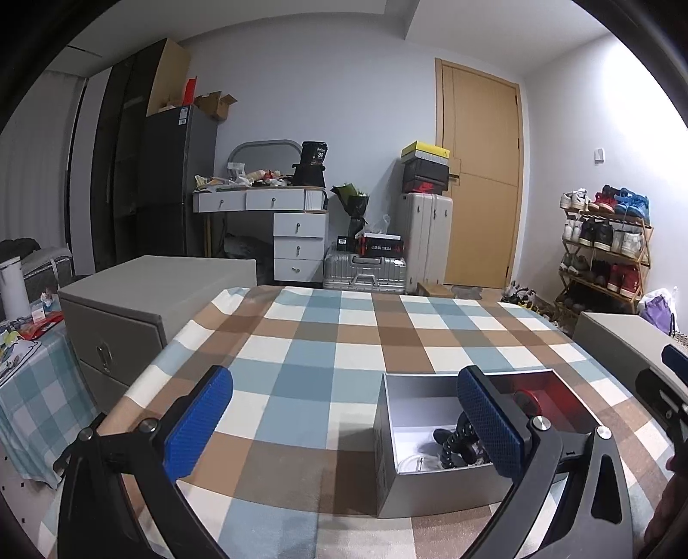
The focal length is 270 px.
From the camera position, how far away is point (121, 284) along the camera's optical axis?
403mm

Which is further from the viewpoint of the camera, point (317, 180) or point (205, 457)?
point (317, 180)

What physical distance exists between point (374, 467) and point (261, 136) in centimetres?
229.4

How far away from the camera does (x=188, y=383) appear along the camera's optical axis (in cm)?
24.8

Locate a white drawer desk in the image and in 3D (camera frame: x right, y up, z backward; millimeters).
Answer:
(283, 228), at (-393, 422, -1640)

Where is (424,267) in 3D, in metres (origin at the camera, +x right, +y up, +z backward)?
(0.518, 0.172, -1.670)

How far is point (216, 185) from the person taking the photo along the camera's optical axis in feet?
5.098

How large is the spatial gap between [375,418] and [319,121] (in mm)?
2185

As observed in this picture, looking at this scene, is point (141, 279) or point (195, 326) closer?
point (195, 326)

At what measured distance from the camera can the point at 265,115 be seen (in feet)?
5.784

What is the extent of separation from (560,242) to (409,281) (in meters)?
1.333

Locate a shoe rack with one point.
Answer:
(598,253)

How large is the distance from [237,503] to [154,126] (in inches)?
91.06

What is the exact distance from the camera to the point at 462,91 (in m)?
1.656

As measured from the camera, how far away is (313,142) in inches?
59.39

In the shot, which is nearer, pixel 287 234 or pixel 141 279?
pixel 141 279

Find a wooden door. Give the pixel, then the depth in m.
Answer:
(482,172), 1.910 m

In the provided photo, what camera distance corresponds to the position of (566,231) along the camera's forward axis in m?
1.182

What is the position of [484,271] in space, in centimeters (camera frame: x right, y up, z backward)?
(129.8, 20.9, -220.8)

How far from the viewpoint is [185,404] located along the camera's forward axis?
0.071m
